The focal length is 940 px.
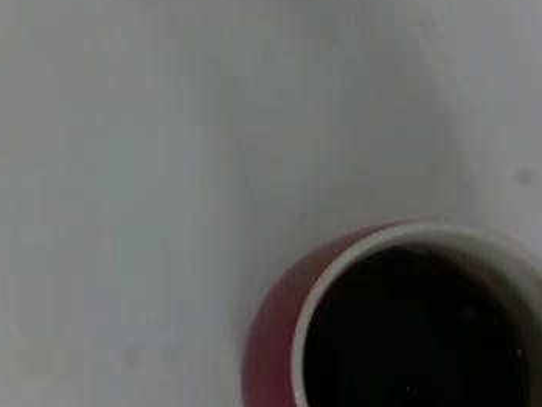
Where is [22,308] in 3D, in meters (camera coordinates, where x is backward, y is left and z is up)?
(-0.307, 0.080, -0.034)

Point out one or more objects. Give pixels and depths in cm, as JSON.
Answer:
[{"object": "red cup", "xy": [280, 372], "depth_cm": 23.7}]

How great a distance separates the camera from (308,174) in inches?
12.96

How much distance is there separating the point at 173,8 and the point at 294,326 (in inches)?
5.96

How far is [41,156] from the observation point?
0.318 metres

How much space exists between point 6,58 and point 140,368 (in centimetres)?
11.5

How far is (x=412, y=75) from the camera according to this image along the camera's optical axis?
343 millimetres

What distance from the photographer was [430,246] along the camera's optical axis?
264mm

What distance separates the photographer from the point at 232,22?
1.109ft

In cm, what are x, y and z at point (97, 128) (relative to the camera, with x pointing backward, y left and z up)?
(-32.3, 5.9, 2.6)

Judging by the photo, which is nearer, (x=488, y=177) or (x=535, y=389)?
(x=535, y=389)

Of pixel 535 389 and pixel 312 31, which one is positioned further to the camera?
pixel 312 31

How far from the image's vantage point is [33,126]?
0.320 m

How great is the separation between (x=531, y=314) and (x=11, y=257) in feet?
0.543

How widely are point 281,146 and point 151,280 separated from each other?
0.065m

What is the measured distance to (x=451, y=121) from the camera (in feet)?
1.118

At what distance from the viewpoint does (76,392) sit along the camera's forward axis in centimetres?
30.3
